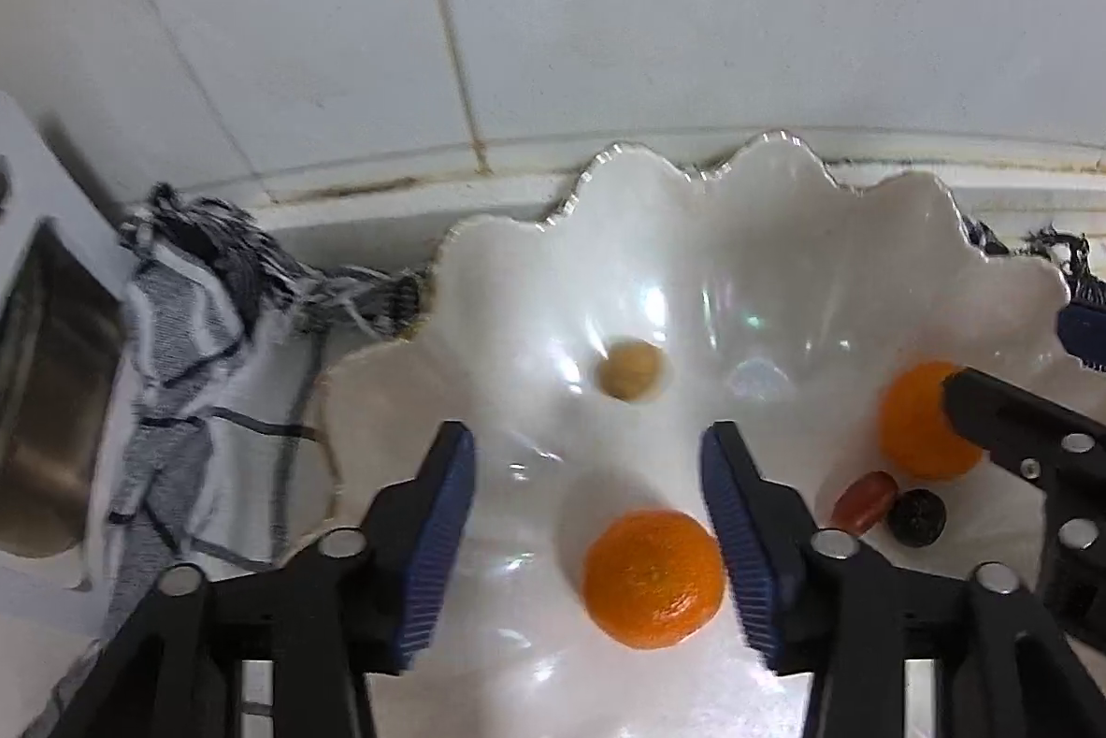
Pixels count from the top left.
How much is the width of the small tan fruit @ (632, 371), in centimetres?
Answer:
About 2.4 cm.
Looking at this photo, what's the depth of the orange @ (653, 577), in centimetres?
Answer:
Close to 14.8 cm.
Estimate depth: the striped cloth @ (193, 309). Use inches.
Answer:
Depth: 8.0 in.
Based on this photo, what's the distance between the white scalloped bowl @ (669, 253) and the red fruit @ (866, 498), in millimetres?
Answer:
I get 115 mm.
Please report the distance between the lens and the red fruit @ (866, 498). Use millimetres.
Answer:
Depth: 174 mm.
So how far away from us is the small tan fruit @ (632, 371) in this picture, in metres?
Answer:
About 0.210 m from the camera.
